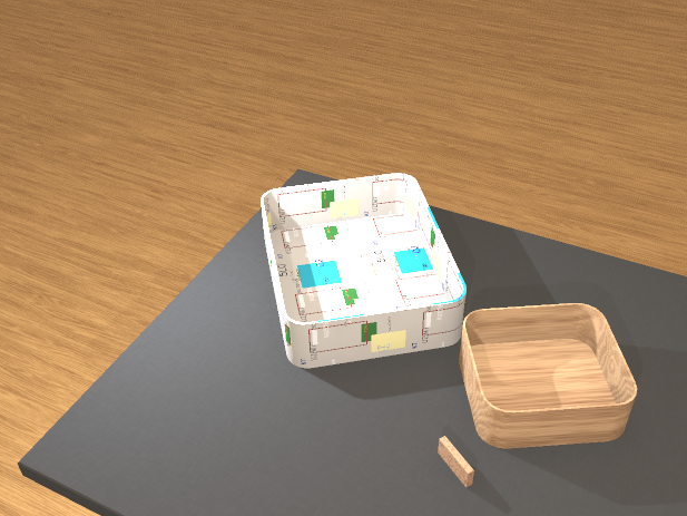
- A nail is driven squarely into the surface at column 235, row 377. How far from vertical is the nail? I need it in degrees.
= 0
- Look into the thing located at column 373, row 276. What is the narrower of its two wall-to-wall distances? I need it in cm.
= 24.5
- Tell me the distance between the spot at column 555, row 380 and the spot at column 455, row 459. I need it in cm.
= 20.6
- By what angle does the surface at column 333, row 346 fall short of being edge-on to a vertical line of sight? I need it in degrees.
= 0
